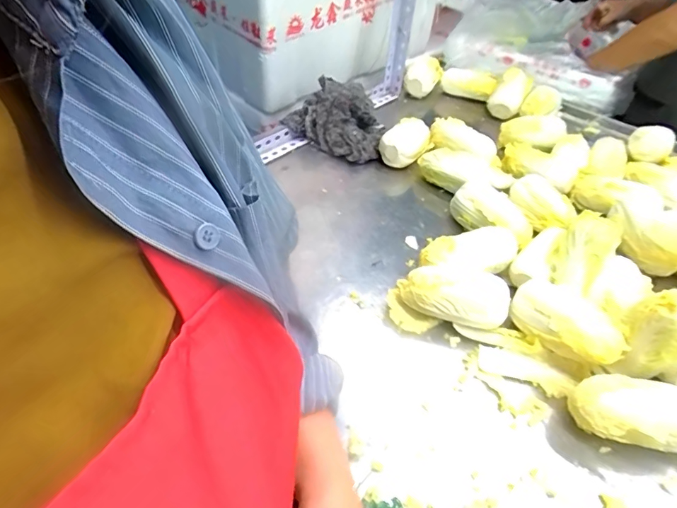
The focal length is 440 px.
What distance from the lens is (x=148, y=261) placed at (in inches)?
6.97

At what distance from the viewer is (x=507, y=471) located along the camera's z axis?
44.6 cm

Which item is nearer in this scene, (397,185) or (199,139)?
(199,139)

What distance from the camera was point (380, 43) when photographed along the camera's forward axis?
3.071ft

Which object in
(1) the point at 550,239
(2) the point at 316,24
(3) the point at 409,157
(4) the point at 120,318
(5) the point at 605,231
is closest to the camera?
(4) the point at 120,318

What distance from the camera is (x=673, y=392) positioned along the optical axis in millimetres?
471

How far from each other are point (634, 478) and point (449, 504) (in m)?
0.209

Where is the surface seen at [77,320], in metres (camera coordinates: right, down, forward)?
(-0.095, 0.024, 0.160)

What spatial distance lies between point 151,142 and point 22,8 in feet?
0.186

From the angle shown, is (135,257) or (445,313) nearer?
(135,257)

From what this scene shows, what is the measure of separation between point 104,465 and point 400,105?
992 mm

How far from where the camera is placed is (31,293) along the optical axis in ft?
0.480

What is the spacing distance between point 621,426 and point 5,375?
51.3 centimetres

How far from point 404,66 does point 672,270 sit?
0.636m

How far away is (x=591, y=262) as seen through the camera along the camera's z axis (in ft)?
1.914

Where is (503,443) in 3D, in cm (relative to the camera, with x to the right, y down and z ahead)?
(17.5, 20.1, 46.8)

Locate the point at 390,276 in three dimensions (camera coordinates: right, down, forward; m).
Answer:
(0.072, 0.032, 0.615)

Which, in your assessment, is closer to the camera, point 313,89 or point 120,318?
point 120,318

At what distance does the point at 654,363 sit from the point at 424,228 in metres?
0.342

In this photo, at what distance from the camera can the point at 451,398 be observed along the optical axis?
50.3cm

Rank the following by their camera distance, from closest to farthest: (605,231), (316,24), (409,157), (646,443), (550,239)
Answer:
(646,443)
(605,231)
(550,239)
(409,157)
(316,24)

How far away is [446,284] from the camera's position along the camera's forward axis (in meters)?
0.524

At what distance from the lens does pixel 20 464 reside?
0.141 meters
